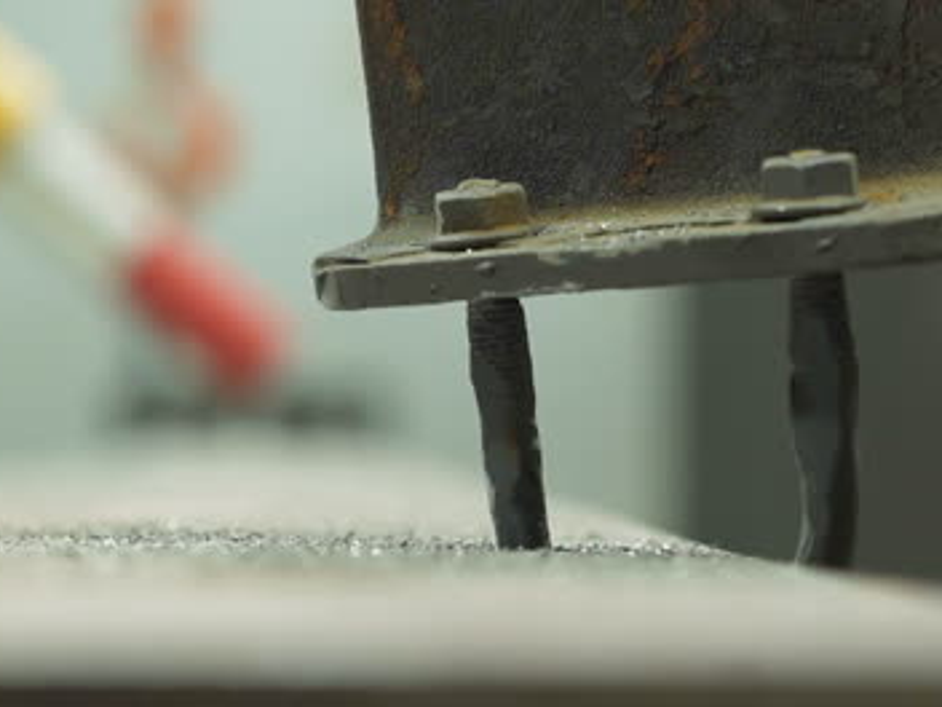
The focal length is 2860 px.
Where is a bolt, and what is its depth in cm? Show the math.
Location: (809, 186)
Edge pixels: (764, 194), (857, 178)
Span in the image = sqrt((857 - 764)**2 + (194 - 178)**2) = 94 px
Actual span ~ 2.6 cm
Depth = focal length * actual span / span in the image = 2860 * 2.6 / 94 = 79.1 cm
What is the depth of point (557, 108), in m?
0.880
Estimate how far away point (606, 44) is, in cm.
86.9
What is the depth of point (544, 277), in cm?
80.9
